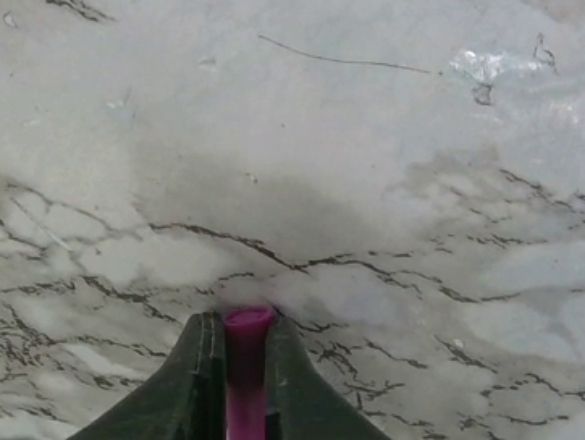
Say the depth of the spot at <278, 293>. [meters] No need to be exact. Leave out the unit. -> 0.15
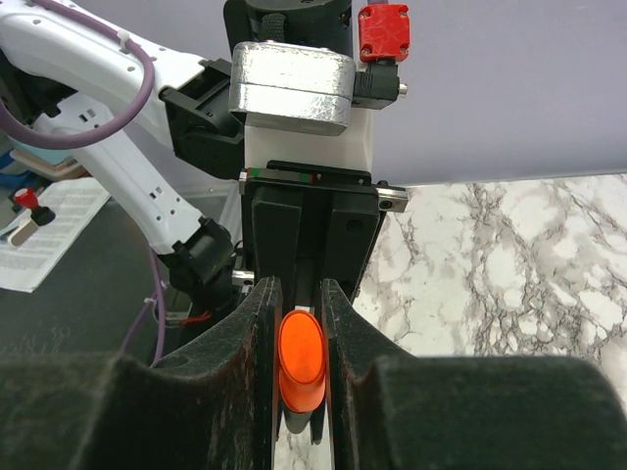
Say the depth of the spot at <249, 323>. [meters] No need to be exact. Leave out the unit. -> 0.10
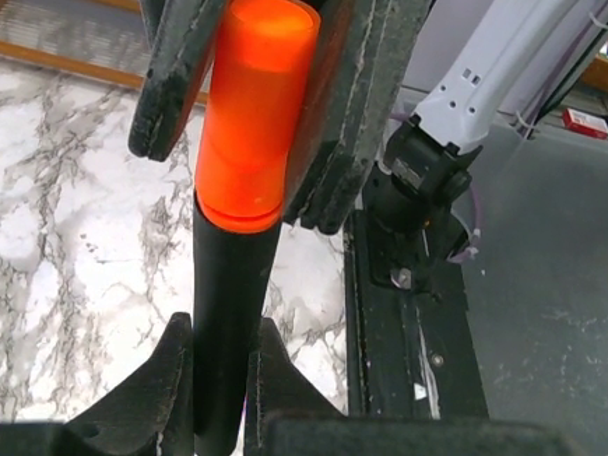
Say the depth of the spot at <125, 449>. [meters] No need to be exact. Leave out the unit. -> 0.06
